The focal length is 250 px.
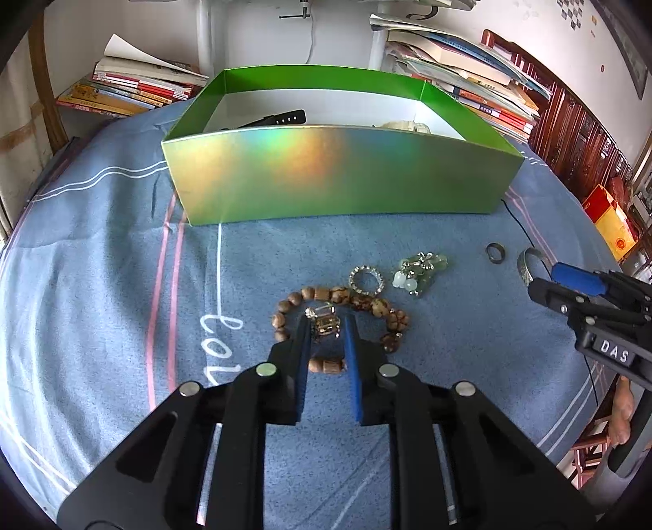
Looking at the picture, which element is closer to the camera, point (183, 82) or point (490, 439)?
point (490, 439)

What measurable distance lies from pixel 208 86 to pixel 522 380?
35.0 cm

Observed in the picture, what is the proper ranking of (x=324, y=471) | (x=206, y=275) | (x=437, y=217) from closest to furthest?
1. (x=324, y=471)
2. (x=206, y=275)
3. (x=437, y=217)

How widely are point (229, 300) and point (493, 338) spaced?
173mm

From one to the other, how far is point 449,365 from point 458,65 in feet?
1.316

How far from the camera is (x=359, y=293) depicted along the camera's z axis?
5.77 inches

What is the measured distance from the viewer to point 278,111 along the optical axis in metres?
0.277

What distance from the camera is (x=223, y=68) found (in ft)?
1.295

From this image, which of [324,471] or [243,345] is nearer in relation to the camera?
[324,471]

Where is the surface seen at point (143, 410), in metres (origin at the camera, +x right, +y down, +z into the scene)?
(-0.099, 0.083, 0.090)

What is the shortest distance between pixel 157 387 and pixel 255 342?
65mm

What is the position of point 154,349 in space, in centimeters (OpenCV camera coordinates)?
(-9.9, 5.2, 11.3)

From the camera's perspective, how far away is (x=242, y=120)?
27.4 centimetres

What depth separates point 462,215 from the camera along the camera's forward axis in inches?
8.02

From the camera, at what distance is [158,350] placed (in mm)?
113

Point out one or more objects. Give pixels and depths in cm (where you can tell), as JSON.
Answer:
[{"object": "green box", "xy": [338, 171], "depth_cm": 15.0}, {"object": "small sparkling ring", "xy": [365, 279]}, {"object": "brown wooden bead bracelet", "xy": [342, 299]}, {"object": "blue cloth", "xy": [102, 265]}]

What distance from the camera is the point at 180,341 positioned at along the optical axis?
4.71 inches

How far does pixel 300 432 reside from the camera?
0.100 m
